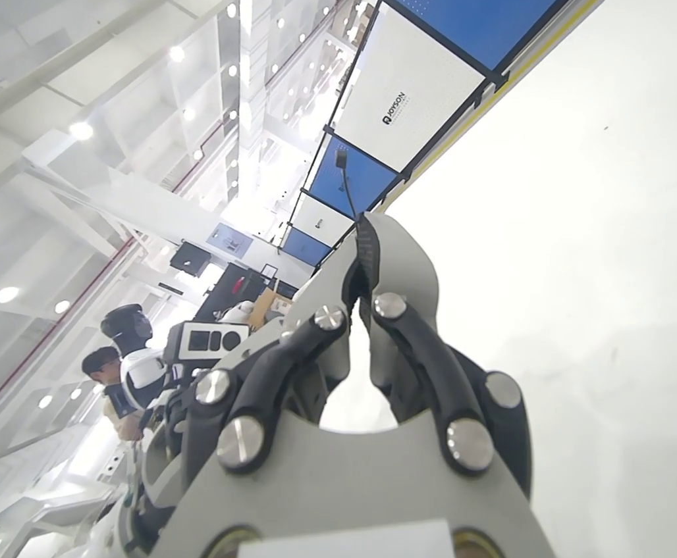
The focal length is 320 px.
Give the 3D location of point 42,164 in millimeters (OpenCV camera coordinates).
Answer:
(-4420, -1791, 4697)

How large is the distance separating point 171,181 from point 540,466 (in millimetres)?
9500

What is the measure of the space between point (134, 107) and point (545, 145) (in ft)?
26.43

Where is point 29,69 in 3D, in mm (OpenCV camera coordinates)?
(-5191, -3599, 5050)

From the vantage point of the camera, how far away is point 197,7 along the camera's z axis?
5.74 meters

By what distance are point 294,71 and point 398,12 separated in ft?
26.24

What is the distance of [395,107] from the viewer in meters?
2.52

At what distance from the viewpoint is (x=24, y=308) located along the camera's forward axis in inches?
274.86

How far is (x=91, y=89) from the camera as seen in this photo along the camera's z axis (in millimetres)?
5090

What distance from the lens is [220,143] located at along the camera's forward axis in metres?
8.39

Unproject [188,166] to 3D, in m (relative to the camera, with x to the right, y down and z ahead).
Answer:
(-4.034, -3.180, 8.185)

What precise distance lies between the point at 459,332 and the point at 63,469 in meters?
10.12

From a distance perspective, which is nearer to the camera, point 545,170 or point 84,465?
point 545,170

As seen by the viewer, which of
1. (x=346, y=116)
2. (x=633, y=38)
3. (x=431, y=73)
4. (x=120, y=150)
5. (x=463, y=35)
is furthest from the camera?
(x=120, y=150)

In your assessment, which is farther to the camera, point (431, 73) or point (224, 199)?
point (224, 199)

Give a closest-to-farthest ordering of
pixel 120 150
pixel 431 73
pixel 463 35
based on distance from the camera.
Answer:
pixel 463 35, pixel 431 73, pixel 120 150

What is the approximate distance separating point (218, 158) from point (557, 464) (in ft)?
31.79

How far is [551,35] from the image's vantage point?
1.54 metres

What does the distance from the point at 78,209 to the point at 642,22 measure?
8496mm

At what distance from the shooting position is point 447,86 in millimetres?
2182

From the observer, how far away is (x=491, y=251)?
0.918 ft

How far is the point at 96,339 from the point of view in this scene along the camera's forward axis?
839.9 centimetres

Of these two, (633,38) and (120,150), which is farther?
(120,150)
